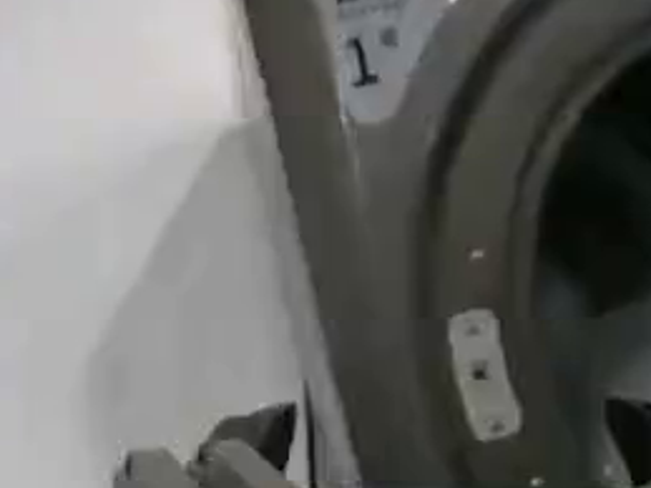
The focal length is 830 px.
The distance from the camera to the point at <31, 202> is 4 feet.
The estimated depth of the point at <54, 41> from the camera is 4 feet.
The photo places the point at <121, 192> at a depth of 4 feet.
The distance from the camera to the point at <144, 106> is 4 feet.
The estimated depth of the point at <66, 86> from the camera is 4 feet.
